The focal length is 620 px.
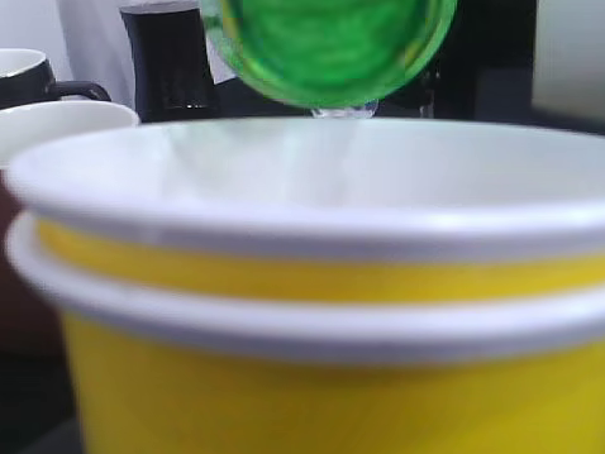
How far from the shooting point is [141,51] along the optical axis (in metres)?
0.398

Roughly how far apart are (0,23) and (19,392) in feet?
0.921

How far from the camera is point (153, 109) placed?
418mm

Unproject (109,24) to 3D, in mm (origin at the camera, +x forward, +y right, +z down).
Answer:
(463, -143, -150)

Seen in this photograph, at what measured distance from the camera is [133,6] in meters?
0.386

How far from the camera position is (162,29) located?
388 mm

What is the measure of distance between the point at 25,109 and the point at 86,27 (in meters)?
0.202

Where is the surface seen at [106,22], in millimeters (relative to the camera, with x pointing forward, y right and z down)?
(461, -144, -151)

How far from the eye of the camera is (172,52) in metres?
0.397

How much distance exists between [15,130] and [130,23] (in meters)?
0.150

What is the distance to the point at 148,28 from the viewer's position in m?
0.387

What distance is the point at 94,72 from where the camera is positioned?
0.464m

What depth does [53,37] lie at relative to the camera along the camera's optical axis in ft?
1.419

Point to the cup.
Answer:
(349, 397)
